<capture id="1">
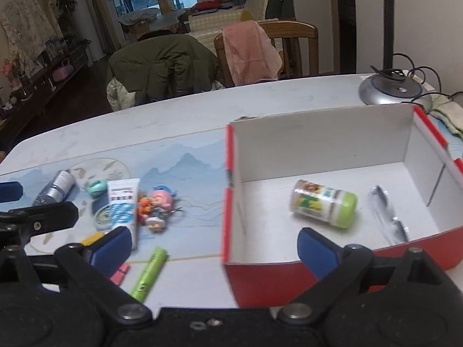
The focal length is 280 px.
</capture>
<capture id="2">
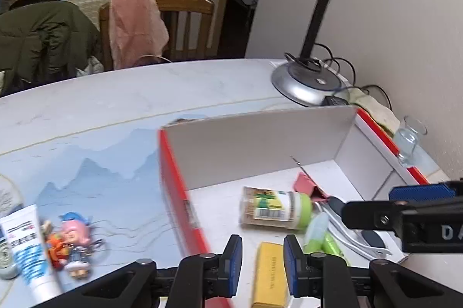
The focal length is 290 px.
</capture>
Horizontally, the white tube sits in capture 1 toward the left.
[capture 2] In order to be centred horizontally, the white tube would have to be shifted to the right.
